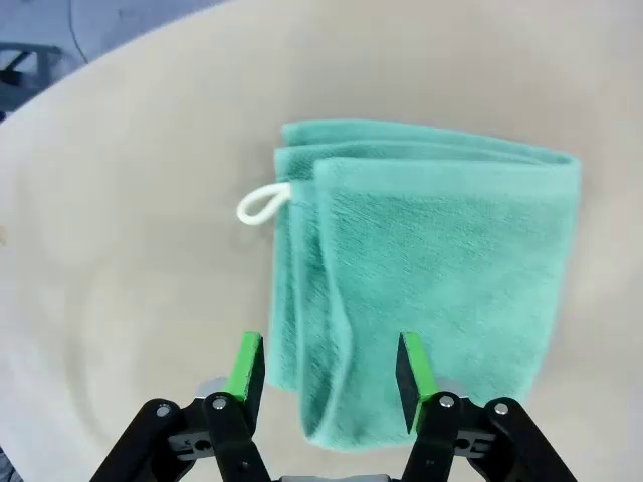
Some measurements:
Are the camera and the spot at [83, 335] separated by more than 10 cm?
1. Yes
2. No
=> 1
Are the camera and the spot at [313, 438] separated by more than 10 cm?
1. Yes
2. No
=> 1
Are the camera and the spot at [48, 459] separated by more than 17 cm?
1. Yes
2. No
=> 1
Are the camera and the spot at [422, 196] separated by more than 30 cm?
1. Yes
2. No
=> 2
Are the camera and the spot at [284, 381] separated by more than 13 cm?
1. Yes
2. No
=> 1
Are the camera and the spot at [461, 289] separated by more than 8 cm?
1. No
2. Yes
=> 2
